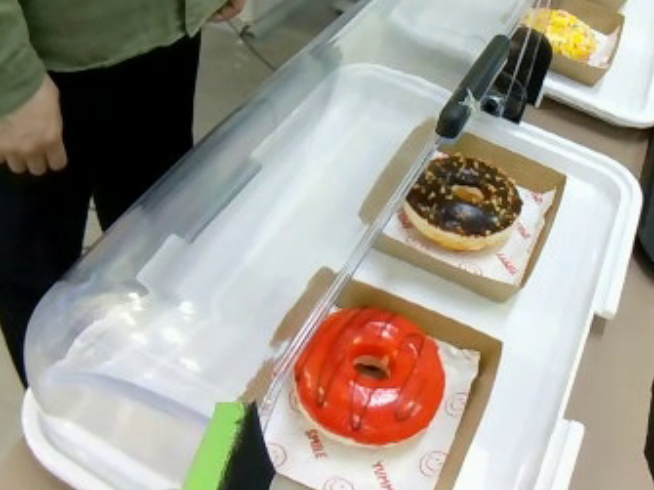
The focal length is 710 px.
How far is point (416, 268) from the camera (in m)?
0.517
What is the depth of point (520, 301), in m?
0.515
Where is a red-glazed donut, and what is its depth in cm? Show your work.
Location: (369, 373)
Endpoints: (309, 343), (434, 413)
Span in pixels = √((434 - 309)² + (413 - 343)²) = 143 px
Actual span ≈ 8.7 cm
Distance = focal length × actual span / span in pixels = 710 × 8.7 / 143 = 43.2 cm
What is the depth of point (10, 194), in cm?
75.8
